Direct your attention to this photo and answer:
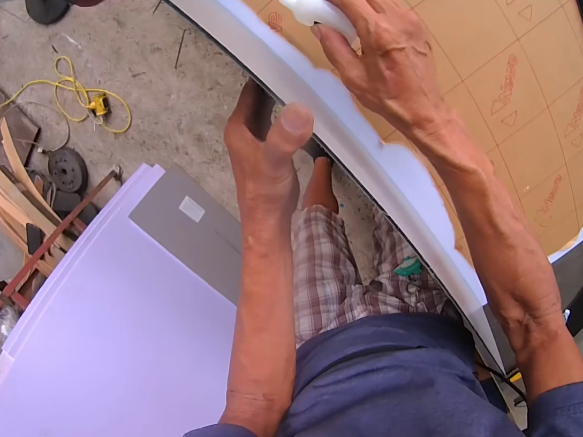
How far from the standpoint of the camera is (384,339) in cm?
40.1

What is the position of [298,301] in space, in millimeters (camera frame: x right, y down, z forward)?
(15, 151, 591)

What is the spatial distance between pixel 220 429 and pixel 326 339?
0.225 metres

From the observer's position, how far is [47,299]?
0.716 meters

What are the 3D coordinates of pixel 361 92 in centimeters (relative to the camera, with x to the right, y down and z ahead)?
(5.7, -9.8, 24.1)

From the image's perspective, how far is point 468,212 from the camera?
0.265 m

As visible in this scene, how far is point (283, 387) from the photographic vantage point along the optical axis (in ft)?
1.146

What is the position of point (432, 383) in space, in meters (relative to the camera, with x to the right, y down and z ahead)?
(0.133, 0.148, 0.253)

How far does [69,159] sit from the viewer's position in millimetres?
1203

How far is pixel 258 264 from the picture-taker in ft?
0.975

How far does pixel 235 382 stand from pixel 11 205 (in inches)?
44.07

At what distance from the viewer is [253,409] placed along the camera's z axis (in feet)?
1.076

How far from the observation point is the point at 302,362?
462 millimetres

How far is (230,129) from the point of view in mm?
269

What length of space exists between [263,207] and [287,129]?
3.16 inches
